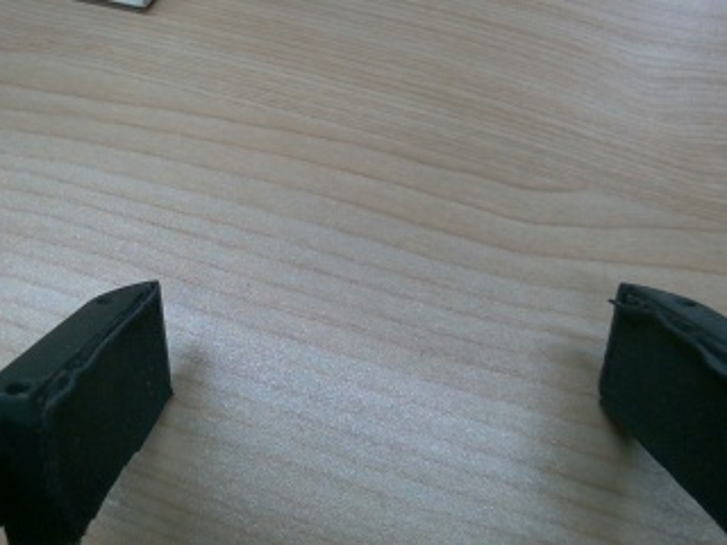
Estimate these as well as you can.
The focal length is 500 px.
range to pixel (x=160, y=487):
92 mm
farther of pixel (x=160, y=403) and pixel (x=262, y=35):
Pixel (x=262, y=35)
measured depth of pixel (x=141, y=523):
89 mm
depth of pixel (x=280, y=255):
114 mm
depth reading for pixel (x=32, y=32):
143 mm
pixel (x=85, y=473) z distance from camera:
61 mm
